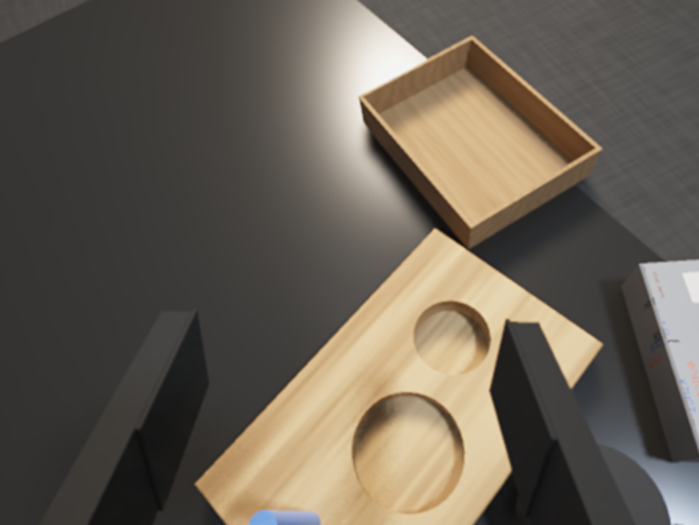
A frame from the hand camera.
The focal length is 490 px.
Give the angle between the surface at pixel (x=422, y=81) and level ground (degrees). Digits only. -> 89
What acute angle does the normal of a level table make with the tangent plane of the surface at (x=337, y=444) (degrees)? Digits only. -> 90
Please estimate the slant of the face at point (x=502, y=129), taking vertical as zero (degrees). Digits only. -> 90
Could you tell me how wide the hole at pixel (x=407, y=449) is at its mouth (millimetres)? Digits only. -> 38
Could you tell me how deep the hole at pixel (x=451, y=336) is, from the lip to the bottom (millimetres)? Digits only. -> 11
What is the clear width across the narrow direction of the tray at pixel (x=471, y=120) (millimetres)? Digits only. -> 65
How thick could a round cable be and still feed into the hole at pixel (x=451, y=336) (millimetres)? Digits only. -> 29
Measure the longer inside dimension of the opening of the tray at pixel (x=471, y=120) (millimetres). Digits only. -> 88
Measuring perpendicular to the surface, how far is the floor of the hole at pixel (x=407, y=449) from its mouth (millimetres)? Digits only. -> 8
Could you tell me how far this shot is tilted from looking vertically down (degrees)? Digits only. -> 28
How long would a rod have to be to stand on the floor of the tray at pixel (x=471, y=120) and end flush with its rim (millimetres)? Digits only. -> 17
